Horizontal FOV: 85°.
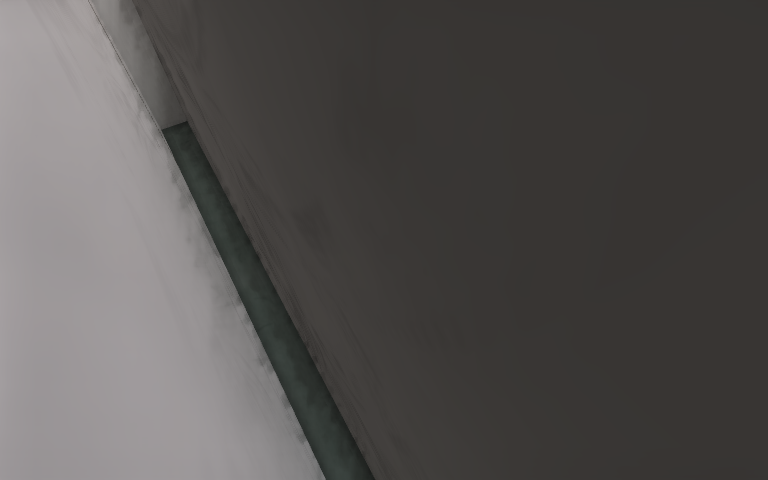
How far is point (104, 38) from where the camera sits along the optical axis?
1478 millimetres

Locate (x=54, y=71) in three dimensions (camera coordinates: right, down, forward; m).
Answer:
(-0.326, -0.167, 0.419)

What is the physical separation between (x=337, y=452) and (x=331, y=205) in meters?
1.565

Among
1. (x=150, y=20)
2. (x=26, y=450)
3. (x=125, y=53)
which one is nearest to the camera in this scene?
(x=26, y=450)

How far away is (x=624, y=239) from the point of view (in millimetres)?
103

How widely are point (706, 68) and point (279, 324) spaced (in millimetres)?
1966

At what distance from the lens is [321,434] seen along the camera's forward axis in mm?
1679

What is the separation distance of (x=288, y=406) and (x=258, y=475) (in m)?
1.179

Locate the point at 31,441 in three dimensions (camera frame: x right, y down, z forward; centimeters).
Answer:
(-10.8, 6.2, 13.0)

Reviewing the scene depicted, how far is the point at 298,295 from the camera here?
3.320 feet

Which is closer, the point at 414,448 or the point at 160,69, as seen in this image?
the point at 414,448

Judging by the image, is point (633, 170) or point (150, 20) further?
point (150, 20)

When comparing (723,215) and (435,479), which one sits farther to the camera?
(435,479)

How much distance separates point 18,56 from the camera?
32.0cm

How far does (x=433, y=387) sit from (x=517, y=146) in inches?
9.24

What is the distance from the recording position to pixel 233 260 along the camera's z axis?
6.860 ft

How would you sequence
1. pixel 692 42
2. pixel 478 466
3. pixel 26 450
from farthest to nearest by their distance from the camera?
pixel 478 466 > pixel 26 450 > pixel 692 42

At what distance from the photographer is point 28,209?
0.207m

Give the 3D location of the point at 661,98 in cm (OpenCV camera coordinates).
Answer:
(5.3, -2.7, 8.1)

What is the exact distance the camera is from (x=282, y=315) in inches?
76.54

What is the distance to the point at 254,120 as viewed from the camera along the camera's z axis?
1.597 feet

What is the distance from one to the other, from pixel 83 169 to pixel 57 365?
241mm

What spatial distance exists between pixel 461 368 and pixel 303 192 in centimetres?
24.8
